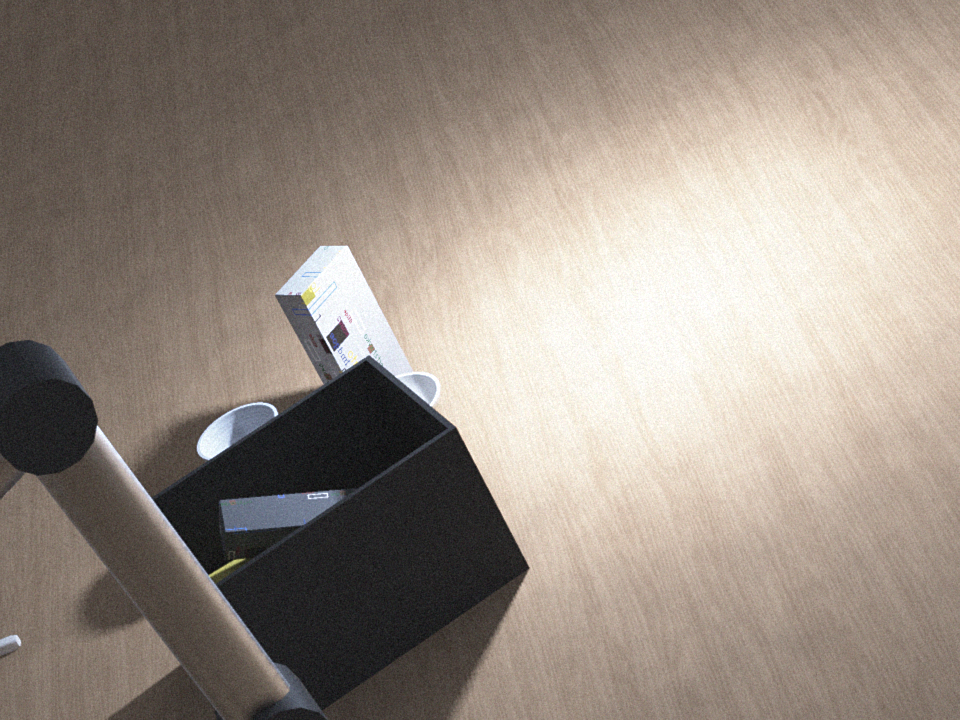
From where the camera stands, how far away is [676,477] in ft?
7.938

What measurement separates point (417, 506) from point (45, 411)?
0.538 m

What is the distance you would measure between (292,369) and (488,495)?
0.586m

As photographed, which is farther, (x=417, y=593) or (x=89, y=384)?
(x=89, y=384)

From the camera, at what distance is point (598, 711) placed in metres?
2.192

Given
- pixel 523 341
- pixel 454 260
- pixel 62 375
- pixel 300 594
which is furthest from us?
pixel 454 260

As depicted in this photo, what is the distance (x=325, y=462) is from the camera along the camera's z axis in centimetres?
249.5

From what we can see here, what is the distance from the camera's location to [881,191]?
2680 mm

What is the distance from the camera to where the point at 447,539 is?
2350 mm

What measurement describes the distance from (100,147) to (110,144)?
0.016m

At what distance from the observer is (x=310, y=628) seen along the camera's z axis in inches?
91.28

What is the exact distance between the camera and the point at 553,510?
8.065 feet

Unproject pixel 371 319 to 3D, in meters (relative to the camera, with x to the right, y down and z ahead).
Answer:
(-0.113, -0.042, 2.721)

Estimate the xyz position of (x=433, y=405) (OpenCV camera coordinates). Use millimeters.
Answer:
(-47, 46, 2644)

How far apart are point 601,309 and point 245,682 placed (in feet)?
2.699

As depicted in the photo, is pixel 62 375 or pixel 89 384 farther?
pixel 89 384

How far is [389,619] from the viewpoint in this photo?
7.714 ft
